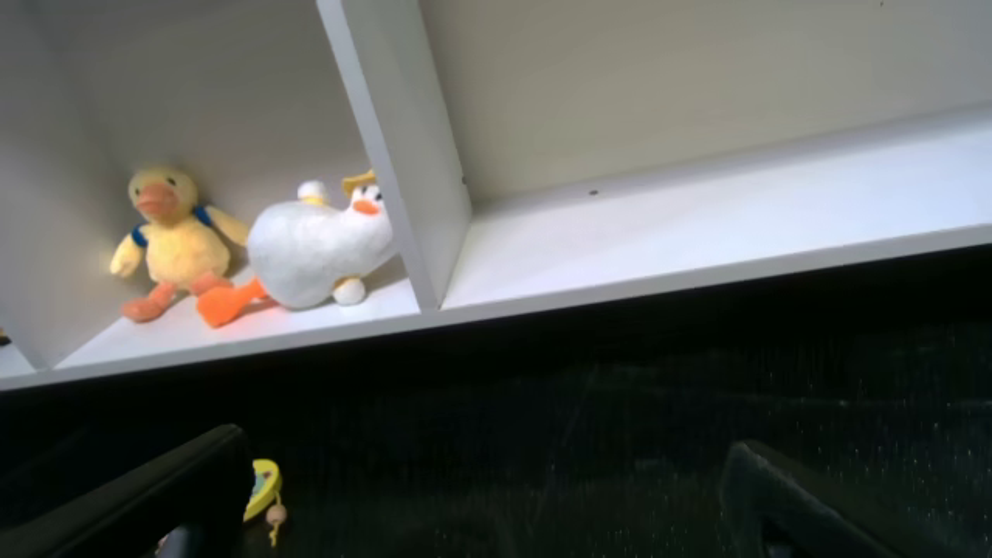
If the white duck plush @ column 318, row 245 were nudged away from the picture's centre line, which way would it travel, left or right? left
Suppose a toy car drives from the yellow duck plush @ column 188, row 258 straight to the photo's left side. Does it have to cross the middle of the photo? no
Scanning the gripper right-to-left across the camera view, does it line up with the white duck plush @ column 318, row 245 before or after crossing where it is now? after
